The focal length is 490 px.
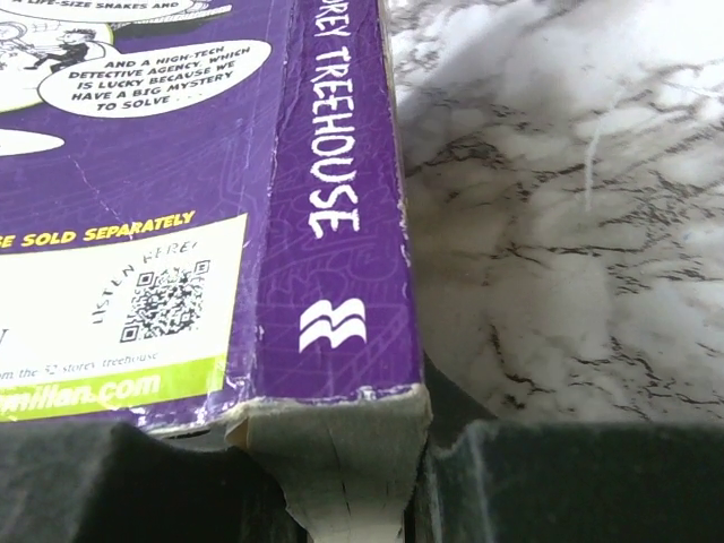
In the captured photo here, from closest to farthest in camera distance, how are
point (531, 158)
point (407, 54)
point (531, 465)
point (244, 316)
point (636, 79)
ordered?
point (531, 465) < point (244, 316) < point (636, 79) < point (531, 158) < point (407, 54)

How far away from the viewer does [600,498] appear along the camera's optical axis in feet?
0.10

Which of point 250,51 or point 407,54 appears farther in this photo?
point 407,54

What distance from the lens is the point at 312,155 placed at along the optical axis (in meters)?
0.07

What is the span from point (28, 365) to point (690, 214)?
13.9cm

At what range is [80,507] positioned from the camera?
31mm

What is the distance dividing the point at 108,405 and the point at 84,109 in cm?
6.6

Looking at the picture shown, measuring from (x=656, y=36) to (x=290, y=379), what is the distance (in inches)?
6.07

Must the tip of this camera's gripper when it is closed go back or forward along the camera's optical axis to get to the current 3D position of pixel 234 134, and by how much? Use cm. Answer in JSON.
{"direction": "back", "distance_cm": 6.5}

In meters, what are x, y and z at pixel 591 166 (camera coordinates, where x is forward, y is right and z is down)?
(0.146, 0.070, -0.032)

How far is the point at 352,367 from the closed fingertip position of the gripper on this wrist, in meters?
0.10

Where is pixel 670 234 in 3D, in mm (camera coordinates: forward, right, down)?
(121, 78, -9)

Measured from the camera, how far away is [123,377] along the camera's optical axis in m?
0.06

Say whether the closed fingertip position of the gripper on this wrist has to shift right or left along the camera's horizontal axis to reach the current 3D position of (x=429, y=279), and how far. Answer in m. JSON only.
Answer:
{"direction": "right", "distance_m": 0.026}

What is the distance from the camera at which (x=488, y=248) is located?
16.8 centimetres

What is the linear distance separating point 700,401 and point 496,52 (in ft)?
0.51

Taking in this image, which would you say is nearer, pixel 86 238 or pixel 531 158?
pixel 86 238

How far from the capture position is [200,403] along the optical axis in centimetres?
5.6

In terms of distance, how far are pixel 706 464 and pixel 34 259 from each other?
0.279 ft

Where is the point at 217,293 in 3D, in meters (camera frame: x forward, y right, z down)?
(0.065, -0.019, 0.003)

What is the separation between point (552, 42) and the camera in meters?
0.18

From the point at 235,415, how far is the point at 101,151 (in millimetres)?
60

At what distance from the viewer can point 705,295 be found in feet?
0.36

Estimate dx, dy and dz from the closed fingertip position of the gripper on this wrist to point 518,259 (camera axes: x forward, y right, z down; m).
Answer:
(0.007, 0.051, -0.023)

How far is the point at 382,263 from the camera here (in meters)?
0.06

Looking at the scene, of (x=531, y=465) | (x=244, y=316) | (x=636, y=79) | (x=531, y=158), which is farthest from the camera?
(x=531, y=158)
